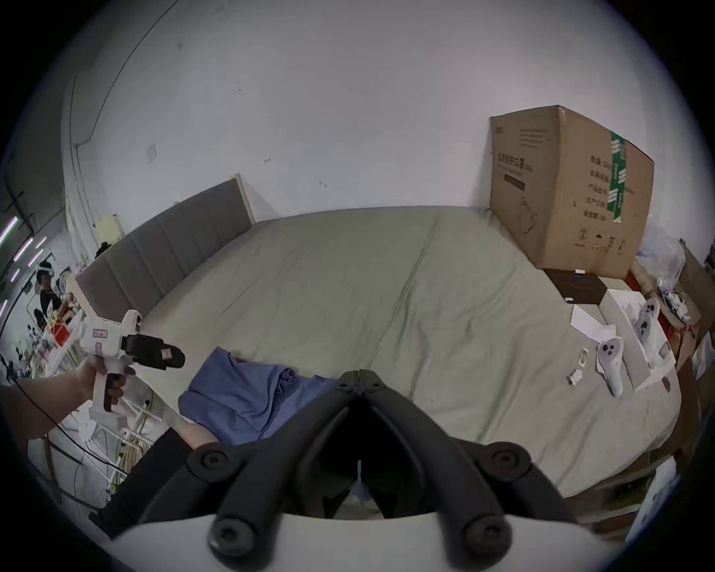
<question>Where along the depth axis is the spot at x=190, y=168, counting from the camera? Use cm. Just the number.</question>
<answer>117.4</answer>
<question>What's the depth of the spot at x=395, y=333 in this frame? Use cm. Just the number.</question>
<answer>41.8</answer>
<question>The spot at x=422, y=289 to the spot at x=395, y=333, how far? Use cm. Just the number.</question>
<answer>15.5</answer>
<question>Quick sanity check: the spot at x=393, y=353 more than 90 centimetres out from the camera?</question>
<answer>No</answer>
